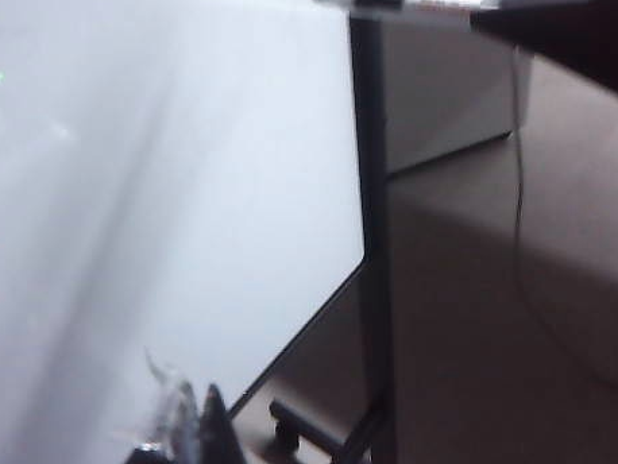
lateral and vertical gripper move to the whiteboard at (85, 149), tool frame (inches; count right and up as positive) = (-3.9, -3.9)
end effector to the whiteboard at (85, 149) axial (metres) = 0.276
